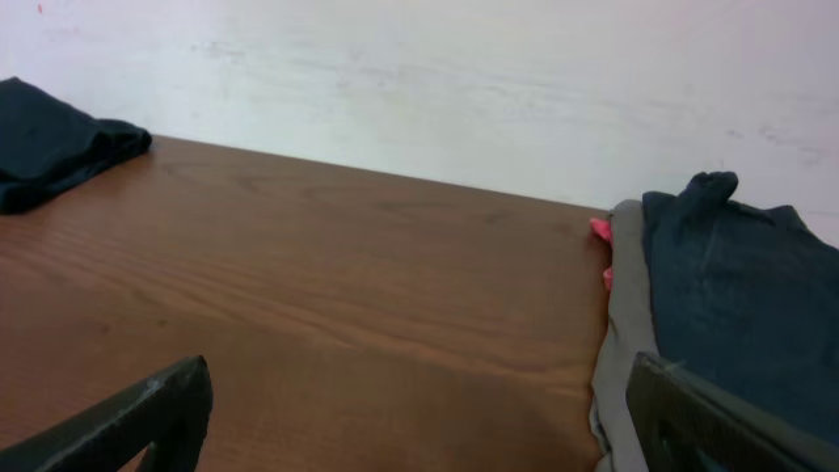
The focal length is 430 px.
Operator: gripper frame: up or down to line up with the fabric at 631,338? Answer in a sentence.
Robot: In the end effector's frame, the vertical direction toward the fabric at 631,338 is down.
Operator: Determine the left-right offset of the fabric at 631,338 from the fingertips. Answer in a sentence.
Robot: The left-right offset of the fabric at 631,338 with respect to the end effector is 16.4 cm to the right.
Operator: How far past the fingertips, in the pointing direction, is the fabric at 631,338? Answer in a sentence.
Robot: The fingertips would draw level with the fabric at 631,338 after a forward move of 19.2 cm.
